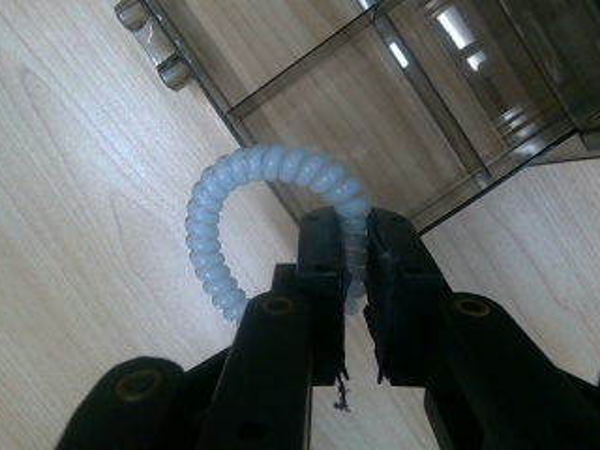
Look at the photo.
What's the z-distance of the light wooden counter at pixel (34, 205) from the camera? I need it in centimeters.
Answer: Around 16.8 centimeters
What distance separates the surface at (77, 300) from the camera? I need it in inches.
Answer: Around 6.8 inches
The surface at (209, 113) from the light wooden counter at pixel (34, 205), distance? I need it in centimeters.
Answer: Around 8.1 centimeters
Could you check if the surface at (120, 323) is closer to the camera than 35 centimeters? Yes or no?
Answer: Yes
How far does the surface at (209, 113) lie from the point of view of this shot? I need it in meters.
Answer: Around 0.163 meters
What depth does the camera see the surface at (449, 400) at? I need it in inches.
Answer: Around 2.7 inches
